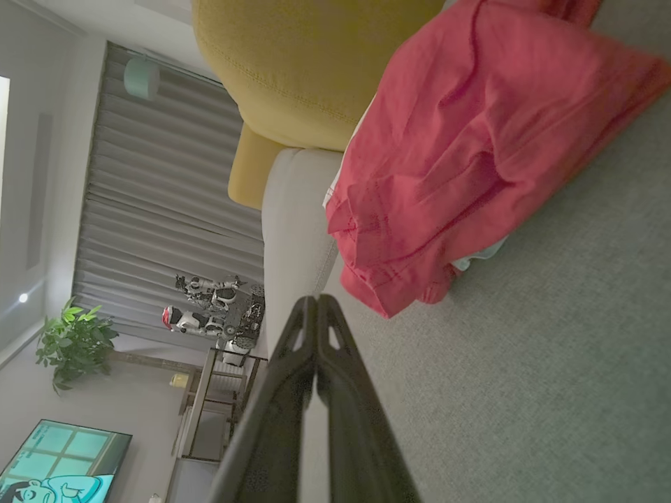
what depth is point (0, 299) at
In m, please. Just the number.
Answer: 2.87
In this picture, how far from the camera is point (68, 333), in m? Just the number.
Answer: 3.00
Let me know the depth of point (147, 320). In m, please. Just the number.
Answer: 3.93
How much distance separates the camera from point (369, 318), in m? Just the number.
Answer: 0.30
